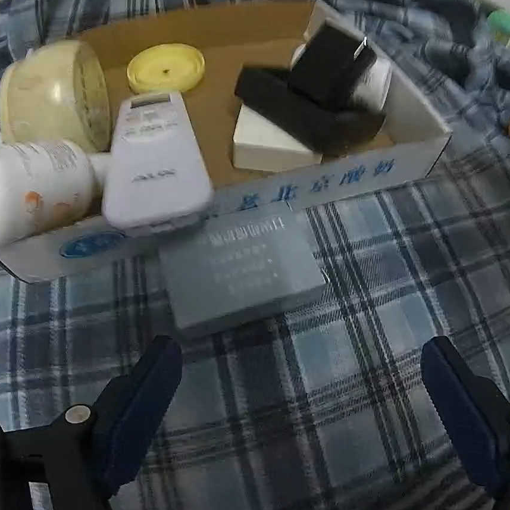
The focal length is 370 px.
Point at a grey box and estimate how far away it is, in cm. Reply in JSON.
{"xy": [249, 265], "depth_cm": 15.0}
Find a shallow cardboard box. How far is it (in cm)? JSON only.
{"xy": [233, 37], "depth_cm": 26.5}
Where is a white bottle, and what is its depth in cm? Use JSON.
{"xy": [15, 190], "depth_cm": 10.0}
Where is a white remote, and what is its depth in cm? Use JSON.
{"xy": [157, 182], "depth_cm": 12.3}
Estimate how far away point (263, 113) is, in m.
0.192
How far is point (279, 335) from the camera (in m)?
0.156
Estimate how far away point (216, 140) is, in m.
0.212
